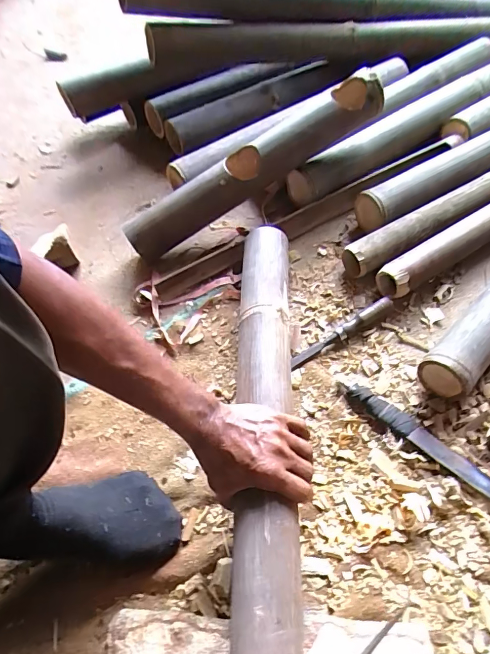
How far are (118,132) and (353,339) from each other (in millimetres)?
707

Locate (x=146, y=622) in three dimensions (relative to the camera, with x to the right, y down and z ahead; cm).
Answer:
(-10.2, 30.7, 39.2)

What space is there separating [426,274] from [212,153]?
0.44 m

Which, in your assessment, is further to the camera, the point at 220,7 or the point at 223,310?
the point at 220,7

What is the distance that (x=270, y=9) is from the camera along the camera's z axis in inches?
32.35

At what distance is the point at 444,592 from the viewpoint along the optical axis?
420mm

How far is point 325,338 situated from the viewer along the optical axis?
0.64 metres

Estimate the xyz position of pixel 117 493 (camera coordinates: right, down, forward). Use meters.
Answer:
(-0.157, 0.208, 0.492)

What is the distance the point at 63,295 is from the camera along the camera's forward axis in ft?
1.18

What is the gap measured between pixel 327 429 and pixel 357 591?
20.6cm

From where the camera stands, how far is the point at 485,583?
1.371ft

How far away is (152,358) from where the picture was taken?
406 millimetres

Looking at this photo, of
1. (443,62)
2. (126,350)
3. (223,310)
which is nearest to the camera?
(126,350)

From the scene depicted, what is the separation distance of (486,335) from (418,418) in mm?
147

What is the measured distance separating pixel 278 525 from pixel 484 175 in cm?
73.3

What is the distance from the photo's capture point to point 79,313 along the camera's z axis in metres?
0.36

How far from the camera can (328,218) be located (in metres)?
0.79

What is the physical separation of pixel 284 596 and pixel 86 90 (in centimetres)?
92.9

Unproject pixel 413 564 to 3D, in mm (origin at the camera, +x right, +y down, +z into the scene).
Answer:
(204, 289, 441)

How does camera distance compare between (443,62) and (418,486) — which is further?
(443,62)

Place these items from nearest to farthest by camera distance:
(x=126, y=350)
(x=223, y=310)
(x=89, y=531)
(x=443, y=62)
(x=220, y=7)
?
1. (x=126, y=350)
2. (x=89, y=531)
3. (x=223, y=310)
4. (x=220, y=7)
5. (x=443, y=62)

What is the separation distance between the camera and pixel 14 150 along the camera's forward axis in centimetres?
94.8

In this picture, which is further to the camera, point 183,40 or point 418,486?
point 183,40
